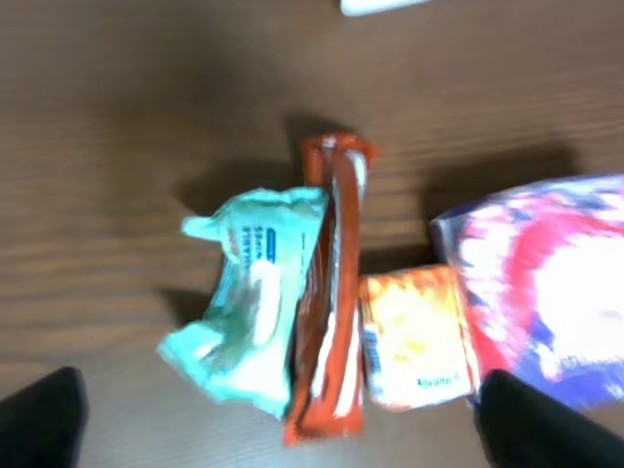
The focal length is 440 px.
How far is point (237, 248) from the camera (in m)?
0.215
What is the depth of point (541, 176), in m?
0.300
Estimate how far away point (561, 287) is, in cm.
22.3
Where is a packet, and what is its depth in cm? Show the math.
Pixel: (227, 350)
Edges: (218, 401), (258, 189)
Size in the image = √((258 - 218)² + (401 - 189)²) = 216 px
Physical size ≈ 11.0 cm
Depth = focal length × physical size / size in the image = 440 × 11.0 / 216 = 22.4 cm
